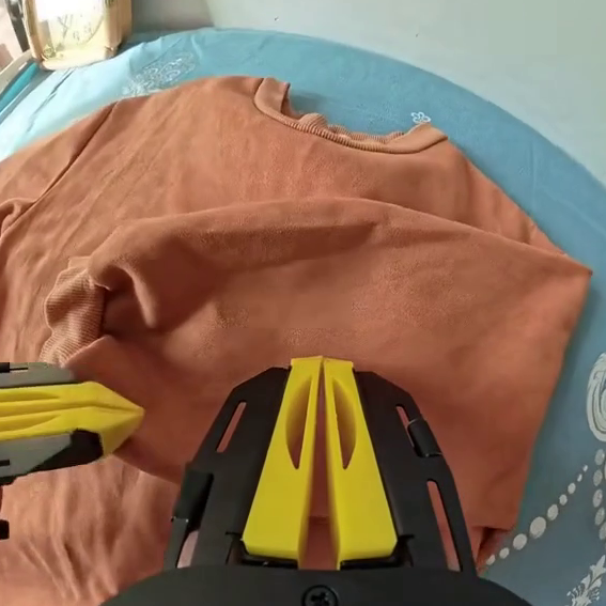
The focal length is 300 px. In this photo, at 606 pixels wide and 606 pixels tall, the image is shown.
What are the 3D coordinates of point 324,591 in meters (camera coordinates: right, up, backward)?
(0.003, -0.051, -0.037)

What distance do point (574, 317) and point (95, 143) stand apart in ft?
2.227

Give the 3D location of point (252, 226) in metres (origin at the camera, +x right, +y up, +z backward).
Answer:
(-0.039, 0.061, -0.236)

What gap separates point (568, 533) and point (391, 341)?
0.316 m

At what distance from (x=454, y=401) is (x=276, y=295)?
0.176m

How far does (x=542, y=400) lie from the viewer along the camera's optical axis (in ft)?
0.711

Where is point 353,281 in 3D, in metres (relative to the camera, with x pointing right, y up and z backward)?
(0.041, 0.018, -0.249)

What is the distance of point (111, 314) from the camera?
235 mm

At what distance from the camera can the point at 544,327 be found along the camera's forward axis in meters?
0.231

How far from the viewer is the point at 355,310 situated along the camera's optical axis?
246 millimetres

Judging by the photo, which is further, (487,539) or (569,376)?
(569,376)

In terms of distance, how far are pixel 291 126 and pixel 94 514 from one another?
439 mm

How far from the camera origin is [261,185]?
0.968ft

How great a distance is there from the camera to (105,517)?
0.207 meters

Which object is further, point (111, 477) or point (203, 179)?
point (203, 179)

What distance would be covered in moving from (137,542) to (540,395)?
41.1 centimetres

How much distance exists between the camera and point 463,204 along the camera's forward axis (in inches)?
11.48

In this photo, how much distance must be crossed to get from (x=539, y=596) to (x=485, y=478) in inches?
8.04

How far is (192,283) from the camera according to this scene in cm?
24.1

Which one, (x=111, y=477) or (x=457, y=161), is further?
(x=457, y=161)

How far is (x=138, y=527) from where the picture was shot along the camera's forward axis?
0.204m
